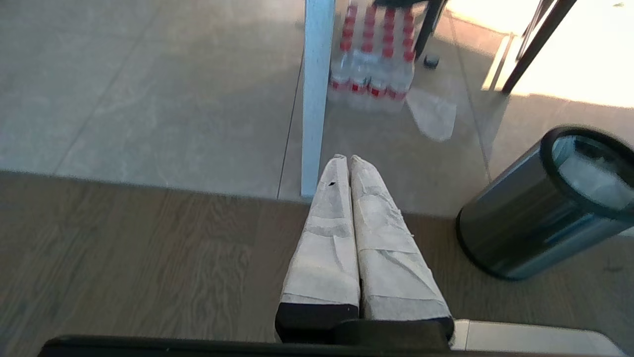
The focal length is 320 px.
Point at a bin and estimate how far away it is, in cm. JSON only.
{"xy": [555, 205], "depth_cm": 56.4}
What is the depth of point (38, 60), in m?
1.114
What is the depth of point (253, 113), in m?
1.033
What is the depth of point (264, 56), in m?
1.188
